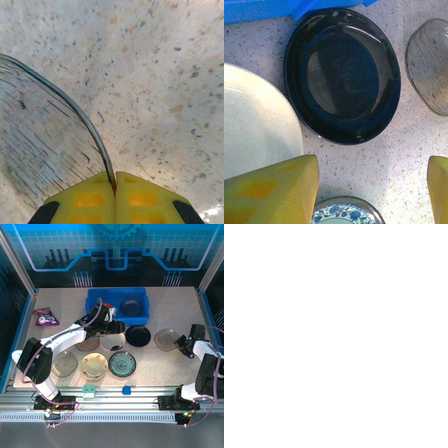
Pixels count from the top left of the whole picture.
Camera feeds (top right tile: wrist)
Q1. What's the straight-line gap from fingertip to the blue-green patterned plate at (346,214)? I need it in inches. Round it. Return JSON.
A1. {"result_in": 7}

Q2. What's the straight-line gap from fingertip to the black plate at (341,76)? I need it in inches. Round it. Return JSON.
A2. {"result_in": 7}

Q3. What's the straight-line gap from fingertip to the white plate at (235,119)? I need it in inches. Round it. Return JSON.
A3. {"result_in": 6}

